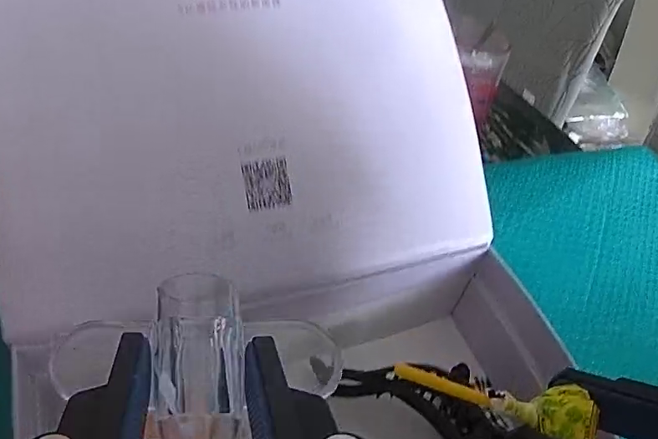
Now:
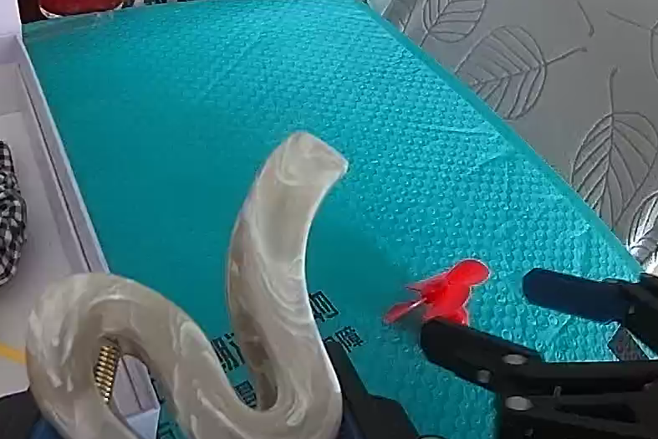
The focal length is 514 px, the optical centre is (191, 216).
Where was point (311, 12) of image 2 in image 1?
[632, 176]
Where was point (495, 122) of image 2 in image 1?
out of view
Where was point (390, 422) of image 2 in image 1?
on the gripper
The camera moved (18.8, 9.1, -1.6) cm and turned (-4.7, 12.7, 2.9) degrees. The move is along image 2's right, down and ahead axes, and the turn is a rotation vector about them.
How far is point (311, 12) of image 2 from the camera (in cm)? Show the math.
In image 1: (632, 176)
Lens distortion: too large to triangulate
Depth by eye ≈ 39.3 cm
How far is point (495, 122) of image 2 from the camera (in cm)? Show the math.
In image 1: out of view, so can't triangulate
Depth by eye ≈ 33.3 cm
